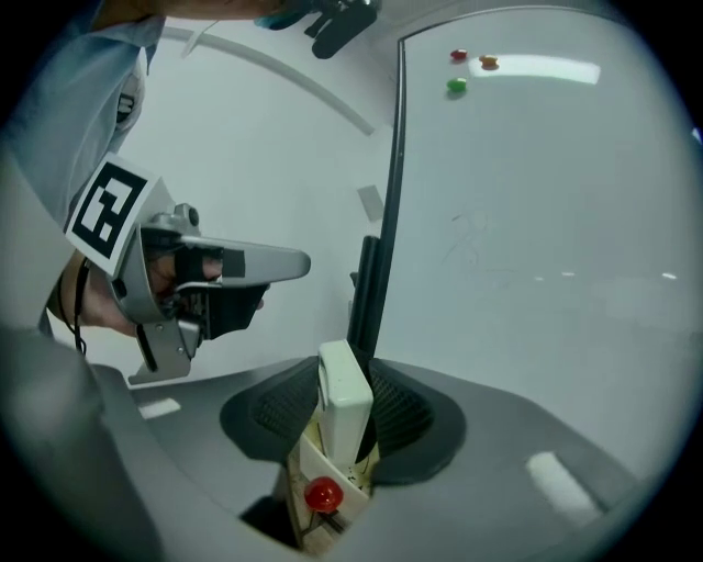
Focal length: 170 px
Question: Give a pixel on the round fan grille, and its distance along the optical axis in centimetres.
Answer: I don't see any round fan grille in this image.

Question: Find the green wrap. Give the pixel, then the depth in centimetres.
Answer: I can't find the green wrap in this picture.

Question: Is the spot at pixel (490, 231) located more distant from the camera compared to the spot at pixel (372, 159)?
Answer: nope

